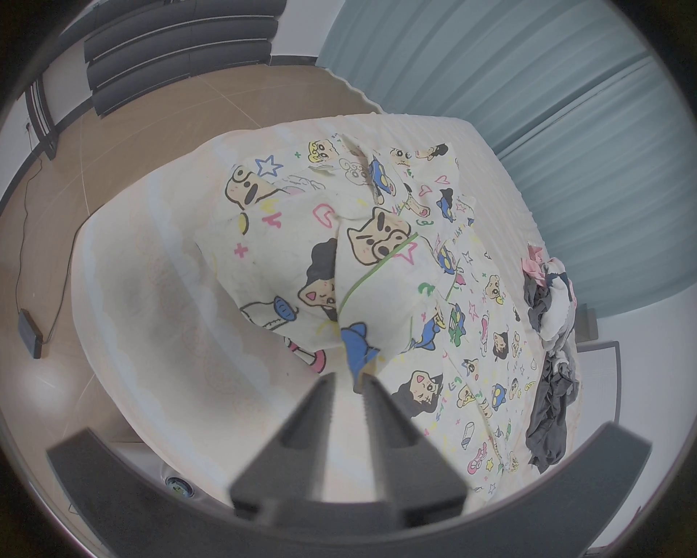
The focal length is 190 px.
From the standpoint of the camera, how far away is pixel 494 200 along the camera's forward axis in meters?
0.448

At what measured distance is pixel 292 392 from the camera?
11.4cm

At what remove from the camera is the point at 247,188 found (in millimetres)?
109

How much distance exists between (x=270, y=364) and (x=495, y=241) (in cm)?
47.6

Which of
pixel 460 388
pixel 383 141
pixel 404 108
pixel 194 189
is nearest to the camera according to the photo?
pixel 194 189

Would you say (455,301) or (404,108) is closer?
(455,301)

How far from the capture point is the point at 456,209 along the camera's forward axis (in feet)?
0.962

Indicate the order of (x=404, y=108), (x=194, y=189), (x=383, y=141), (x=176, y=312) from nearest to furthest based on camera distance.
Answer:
1. (x=176, y=312)
2. (x=194, y=189)
3. (x=383, y=141)
4. (x=404, y=108)

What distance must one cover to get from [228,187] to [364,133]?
0.247 metres

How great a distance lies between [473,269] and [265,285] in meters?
0.298

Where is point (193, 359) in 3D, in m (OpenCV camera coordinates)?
(-0.098, 0.051, 0.093)

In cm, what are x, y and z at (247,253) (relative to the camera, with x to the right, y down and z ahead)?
(-5.7, -1.5, 9.9)

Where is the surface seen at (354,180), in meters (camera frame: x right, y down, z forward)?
(0.008, -0.112, 0.200)

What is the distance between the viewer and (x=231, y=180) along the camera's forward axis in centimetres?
11.0

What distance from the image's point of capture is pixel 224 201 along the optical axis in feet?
0.357

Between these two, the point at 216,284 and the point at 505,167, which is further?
the point at 505,167

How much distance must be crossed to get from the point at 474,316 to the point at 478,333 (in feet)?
0.081

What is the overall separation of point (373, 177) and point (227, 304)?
0.187 m

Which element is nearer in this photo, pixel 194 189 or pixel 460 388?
pixel 194 189

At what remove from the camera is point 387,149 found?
243 millimetres

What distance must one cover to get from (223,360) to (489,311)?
1.099 feet

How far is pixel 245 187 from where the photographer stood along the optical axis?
10.9cm

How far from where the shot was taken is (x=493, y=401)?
0.214 metres
